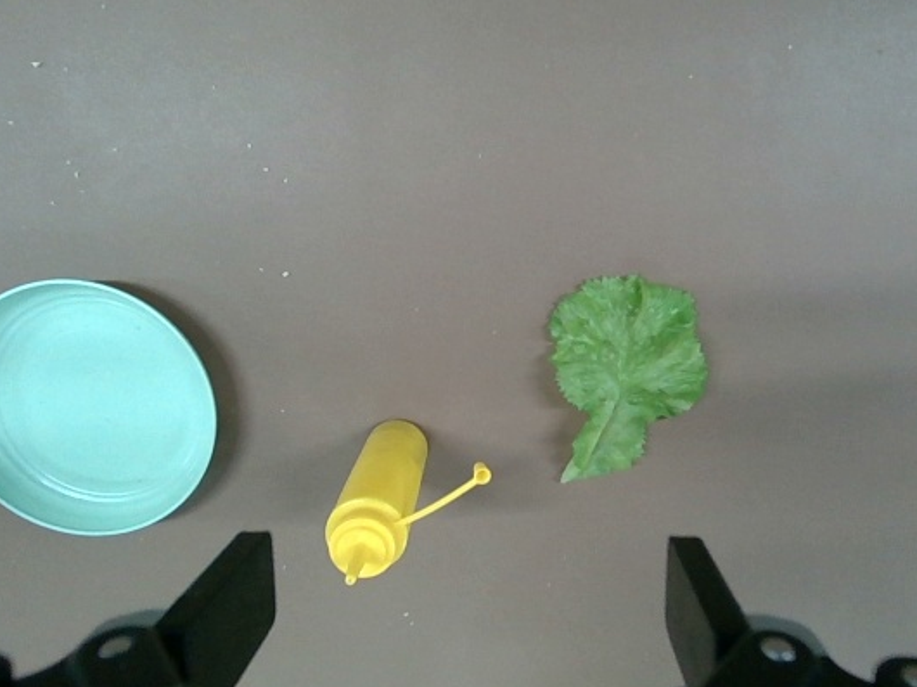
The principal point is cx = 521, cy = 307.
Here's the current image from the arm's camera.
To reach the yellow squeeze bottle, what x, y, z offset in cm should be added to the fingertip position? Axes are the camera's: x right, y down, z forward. (-7.4, 6.0, 21.7)
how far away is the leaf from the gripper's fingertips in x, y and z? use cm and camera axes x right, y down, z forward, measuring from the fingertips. (8.9, -2.2, 33.6)
